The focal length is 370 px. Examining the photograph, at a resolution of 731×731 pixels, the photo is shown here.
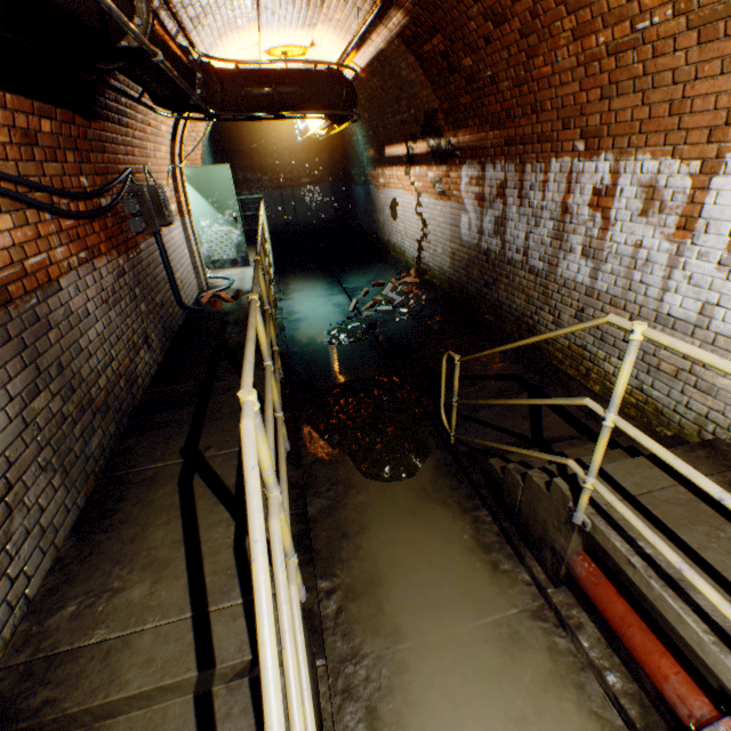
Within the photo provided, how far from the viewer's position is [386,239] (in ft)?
33.6

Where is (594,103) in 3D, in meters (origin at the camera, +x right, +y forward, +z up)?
(1.96, 3.12, 2.24)

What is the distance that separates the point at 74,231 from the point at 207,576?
112 inches

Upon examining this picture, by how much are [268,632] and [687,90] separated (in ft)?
12.5

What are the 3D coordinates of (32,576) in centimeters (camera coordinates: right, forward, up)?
(-184, 202, -116)

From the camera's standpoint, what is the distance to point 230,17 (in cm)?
484

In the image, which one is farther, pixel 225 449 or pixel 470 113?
pixel 470 113

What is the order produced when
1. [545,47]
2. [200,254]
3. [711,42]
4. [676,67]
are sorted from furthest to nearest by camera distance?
[200,254] > [545,47] > [676,67] > [711,42]

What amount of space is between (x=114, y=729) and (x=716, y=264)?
4362 millimetres

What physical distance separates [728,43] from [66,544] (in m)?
5.02

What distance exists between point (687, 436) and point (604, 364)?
3.03 ft

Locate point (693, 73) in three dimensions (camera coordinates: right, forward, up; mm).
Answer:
(2134, 2375, 1896)

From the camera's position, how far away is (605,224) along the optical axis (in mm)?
3344

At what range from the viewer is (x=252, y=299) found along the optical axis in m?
2.38

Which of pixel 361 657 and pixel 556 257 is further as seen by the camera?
pixel 556 257

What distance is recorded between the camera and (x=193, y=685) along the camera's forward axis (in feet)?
5.57

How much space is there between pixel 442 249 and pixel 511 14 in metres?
3.64

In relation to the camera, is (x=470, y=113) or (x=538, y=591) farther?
(x=470, y=113)

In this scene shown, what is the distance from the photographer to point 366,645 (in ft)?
8.43

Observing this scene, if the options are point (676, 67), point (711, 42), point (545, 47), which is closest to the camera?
point (711, 42)

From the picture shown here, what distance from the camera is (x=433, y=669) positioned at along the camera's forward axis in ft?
7.95

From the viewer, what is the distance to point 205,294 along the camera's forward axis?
21.8 feet

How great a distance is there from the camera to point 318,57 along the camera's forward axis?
23.1 ft
